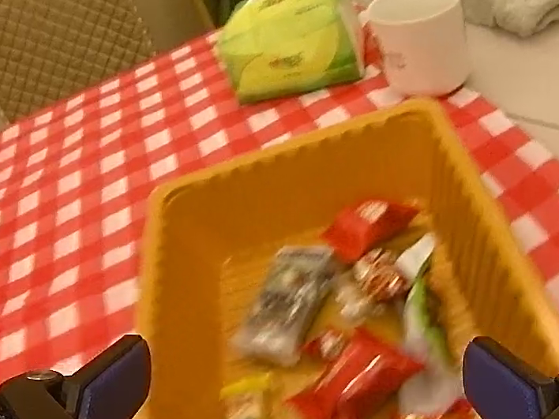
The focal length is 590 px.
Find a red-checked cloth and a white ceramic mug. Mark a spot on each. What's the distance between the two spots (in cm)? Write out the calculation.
Red-checked cloth: pixel (13, 250), depth ≈ 55.2 cm
White ceramic mug: pixel (416, 22), depth ≈ 46.6 cm
Gap across the image ≈ 43.9 cm
Depth gap = 55.2 − 46.6 = 8.6 cm
Total distance = √(gap across the image² + depth gap²) = √(43.9² + 8.6²) = 44.7 cm
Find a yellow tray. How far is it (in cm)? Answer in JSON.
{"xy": [219, 225], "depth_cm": 43.0}
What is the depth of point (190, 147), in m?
0.588
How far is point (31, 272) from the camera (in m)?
0.514
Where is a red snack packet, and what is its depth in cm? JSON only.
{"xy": [372, 368], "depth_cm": 29.7}
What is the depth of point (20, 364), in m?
0.422
